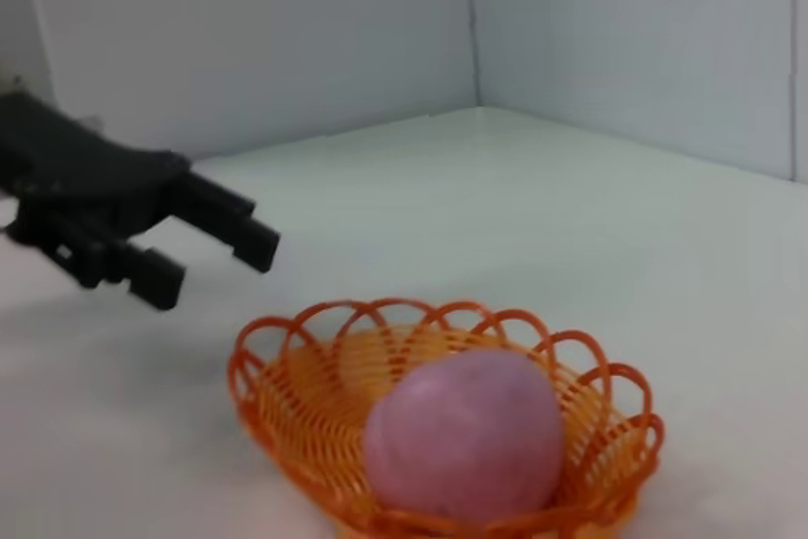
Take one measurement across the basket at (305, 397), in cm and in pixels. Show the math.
Real span ≈ 13.4 cm
Edge pixels: (241, 418), (658, 418)
Span in the image = 658 - 241 = 417 px
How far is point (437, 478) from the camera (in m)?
0.284
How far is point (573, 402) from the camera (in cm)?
34.1
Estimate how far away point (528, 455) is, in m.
0.290
